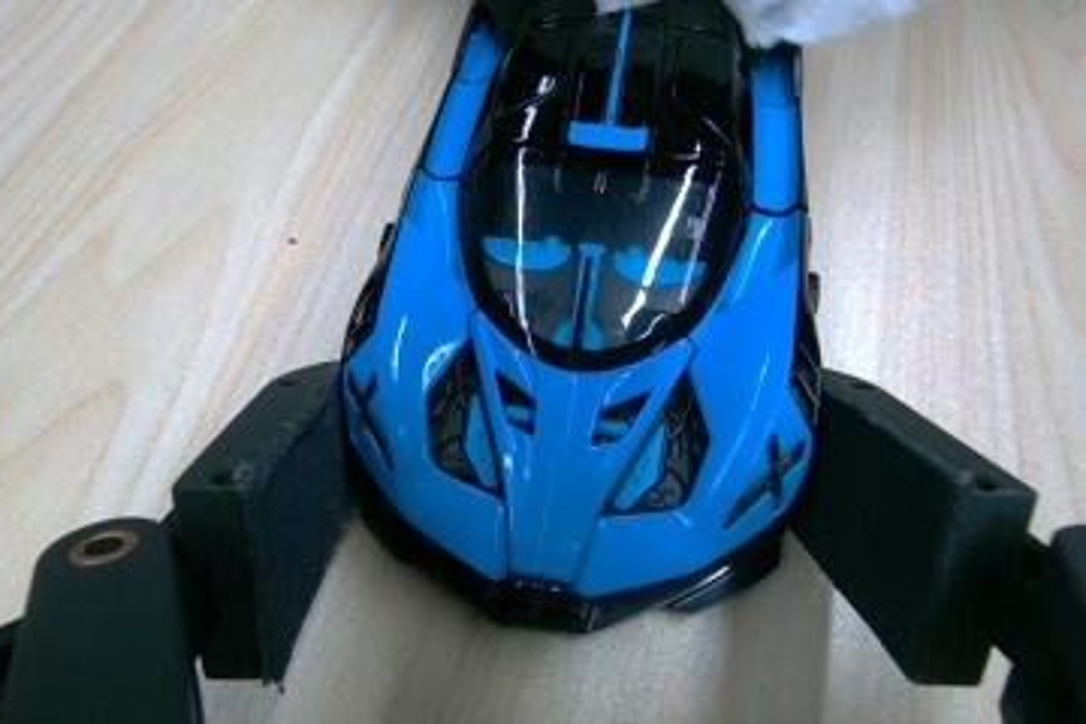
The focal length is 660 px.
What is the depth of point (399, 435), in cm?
8.7
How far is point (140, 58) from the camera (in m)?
0.16
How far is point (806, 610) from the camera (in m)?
0.10
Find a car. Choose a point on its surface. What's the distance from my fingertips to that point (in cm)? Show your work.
Where the fingertips would meet: pixel (562, 405), depth ≈ 11.4 cm
Car: pixel (583, 378), depth ≈ 9.1 cm
Forward = object depth - fingertip depth = 9.1 - 11.4 = -2.3 cm
Right of the fingertips ≈ 0.1 cm
Down from the fingertips ≈ -0.5 cm
Straight-line distance = √(forward² + right² + down²) = √((-2.3)² + 0.1² + (-0.5)²) = 2.4 cm
